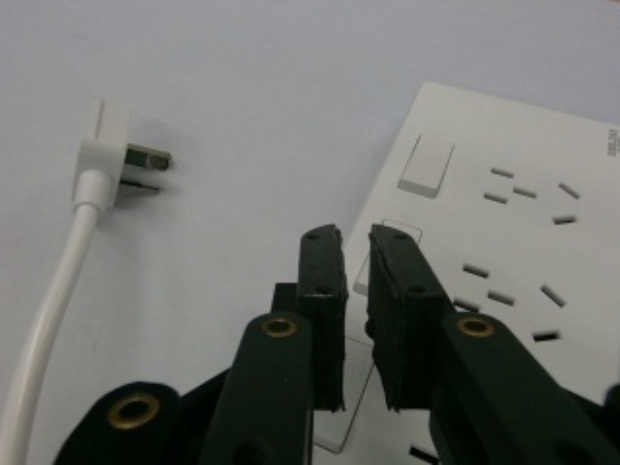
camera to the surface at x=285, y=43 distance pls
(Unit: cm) Roughly 24.4 cm
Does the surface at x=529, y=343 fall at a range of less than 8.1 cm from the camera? No
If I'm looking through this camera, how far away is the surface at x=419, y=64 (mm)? Roughly 227 mm
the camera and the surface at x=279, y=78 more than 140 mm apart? Yes
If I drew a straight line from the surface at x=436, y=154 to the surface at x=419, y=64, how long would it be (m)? Roughly 0.093 m
